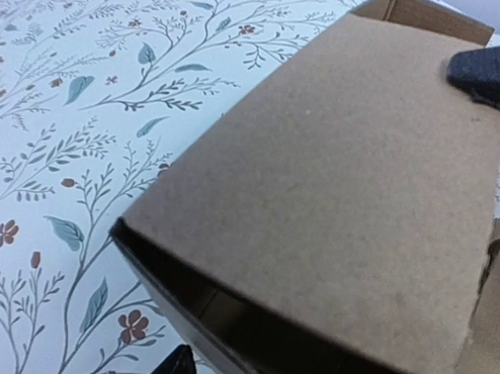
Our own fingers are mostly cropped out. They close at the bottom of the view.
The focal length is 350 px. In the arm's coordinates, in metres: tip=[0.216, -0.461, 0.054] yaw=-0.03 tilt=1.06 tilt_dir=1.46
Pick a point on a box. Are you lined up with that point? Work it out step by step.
Box: at (311, 243)
Spot straight below the gripper: (292, 366)
Gap right in the picture: about -0.006 m, ignoring height (the point only appears right of the landing spot because of the viewpoint)
Gap up in the picture: about 0.013 m
Picture right, in the arm's axes = (cos(yaw), sin(yaw)) = (cos(-0.03), sin(-0.03)) = (1.000, -0.030)
Picture up, in the arm's axes = (-sin(yaw), cos(yaw)) = (0.030, 1.000)
Move = gap right * picture right + gap up * picture up = -0.006 * (1.000, -0.030) + 0.013 * (0.030, 1.000) = (-0.006, 0.013) m
New position = tip + move = (0.216, -0.461) + (-0.006, 0.013) = (0.210, -0.448) m
Length of the move = sqrt((-0.006)^2 + 0.013^2) = 0.014 m
Lined up (within 0.02 m)? 0.014 < 0.02, so yes
